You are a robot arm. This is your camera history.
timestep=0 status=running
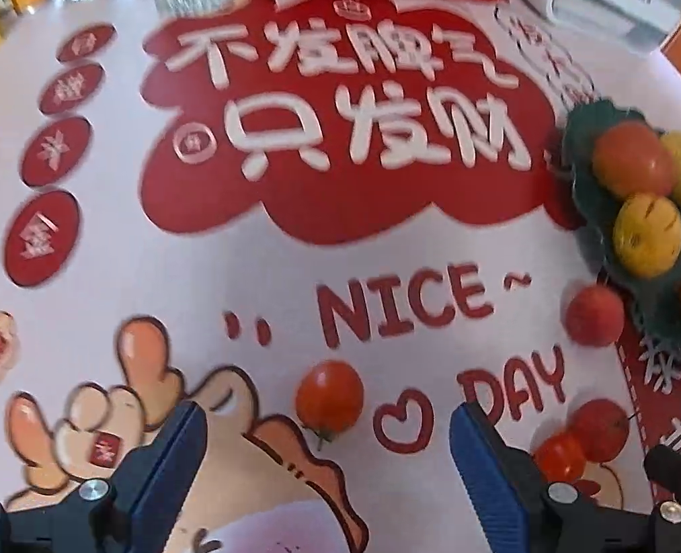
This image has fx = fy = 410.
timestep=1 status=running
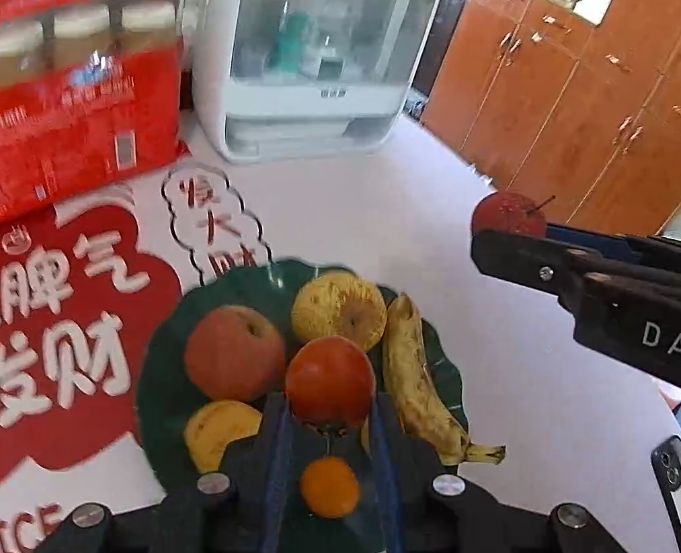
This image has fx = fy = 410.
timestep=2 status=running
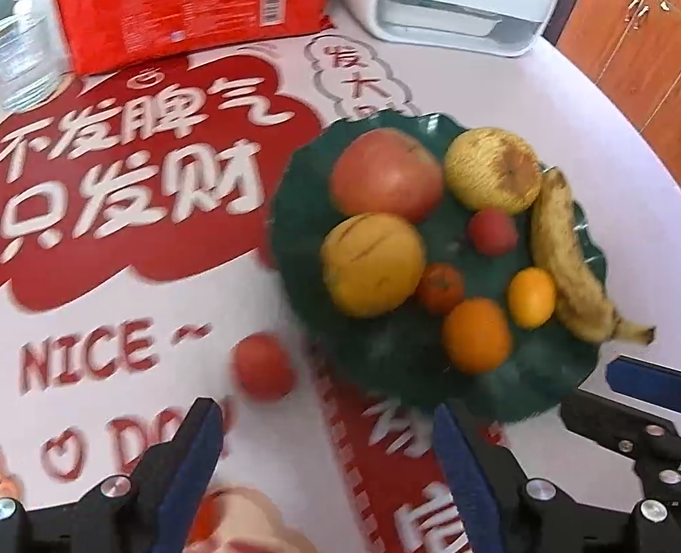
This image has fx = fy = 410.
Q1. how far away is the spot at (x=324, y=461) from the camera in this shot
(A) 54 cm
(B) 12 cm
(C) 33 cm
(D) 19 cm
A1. (D) 19 cm

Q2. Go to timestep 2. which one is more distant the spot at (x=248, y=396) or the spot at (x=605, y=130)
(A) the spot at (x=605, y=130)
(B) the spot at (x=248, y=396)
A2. (A) the spot at (x=605, y=130)

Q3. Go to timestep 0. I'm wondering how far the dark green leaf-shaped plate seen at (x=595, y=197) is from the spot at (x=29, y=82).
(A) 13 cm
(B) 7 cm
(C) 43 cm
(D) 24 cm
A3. (C) 43 cm

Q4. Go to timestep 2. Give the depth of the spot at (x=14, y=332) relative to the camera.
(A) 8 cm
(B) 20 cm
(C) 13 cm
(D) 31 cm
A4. (B) 20 cm

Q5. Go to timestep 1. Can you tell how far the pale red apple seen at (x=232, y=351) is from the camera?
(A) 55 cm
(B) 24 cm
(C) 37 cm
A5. (B) 24 cm

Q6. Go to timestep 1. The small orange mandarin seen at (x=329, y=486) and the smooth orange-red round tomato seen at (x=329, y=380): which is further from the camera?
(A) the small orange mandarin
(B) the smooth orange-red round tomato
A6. (A) the small orange mandarin

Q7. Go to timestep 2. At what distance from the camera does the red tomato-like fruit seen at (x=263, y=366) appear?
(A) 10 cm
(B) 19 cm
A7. (B) 19 cm

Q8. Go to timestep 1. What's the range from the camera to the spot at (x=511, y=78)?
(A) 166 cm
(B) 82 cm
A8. (A) 166 cm

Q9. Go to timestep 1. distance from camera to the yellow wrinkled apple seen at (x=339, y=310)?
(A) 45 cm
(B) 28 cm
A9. (B) 28 cm

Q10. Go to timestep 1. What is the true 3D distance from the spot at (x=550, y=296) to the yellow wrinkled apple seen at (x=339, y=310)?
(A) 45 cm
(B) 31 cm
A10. (B) 31 cm

